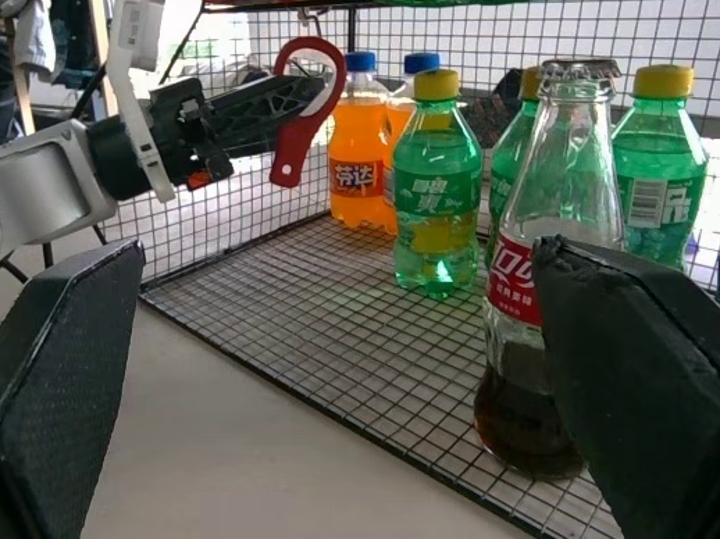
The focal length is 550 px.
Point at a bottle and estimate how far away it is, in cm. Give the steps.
Pixel: (437, 157)
Opposite edges: (437, 71), (437, 297)
Size in pixels = 297 - 71 = 226 px
True size: about 16.2 cm
Depth = focal length * true size / size in pixels = 550 * 16.2 / 226 = 39.4 cm
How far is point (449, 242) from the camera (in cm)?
38.0
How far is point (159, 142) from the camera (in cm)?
30.0
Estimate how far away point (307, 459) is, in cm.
27.2
